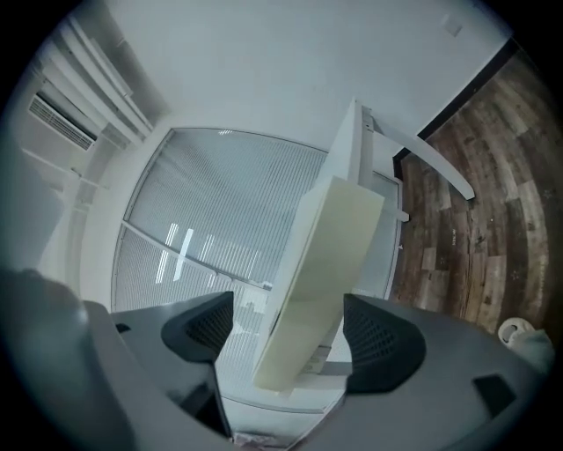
Between pixel (288, 103) and pixel (193, 129), the one closer to the camera is pixel (288, 103).
The direct distance between pixel (265, 136) and pixel (193, 166) works out to 64.4 cm.
Pixel (224, 107) lies at roughly 81.1 cm from the camera.
